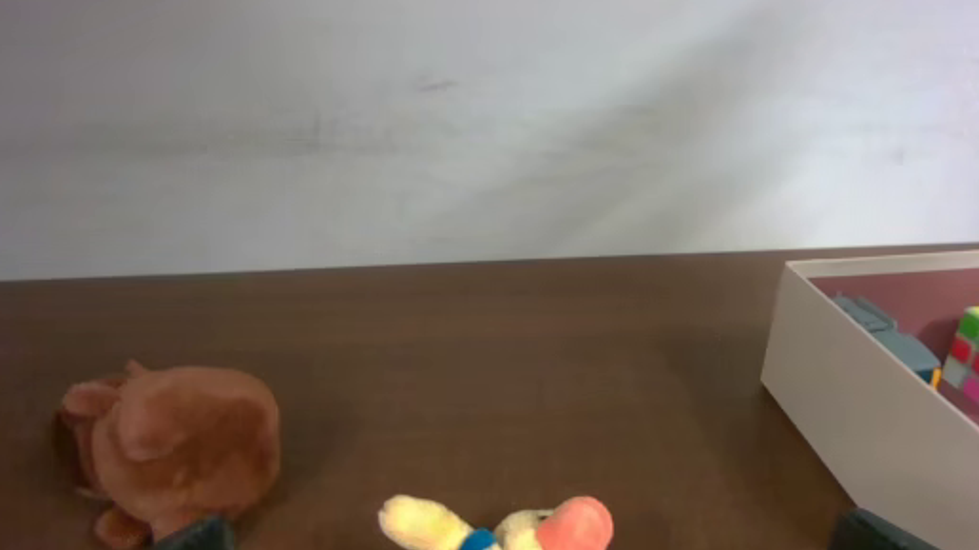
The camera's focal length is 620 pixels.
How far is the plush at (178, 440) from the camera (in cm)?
29.4
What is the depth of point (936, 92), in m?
0.574
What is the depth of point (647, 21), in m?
0.518
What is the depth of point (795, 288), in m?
0.374
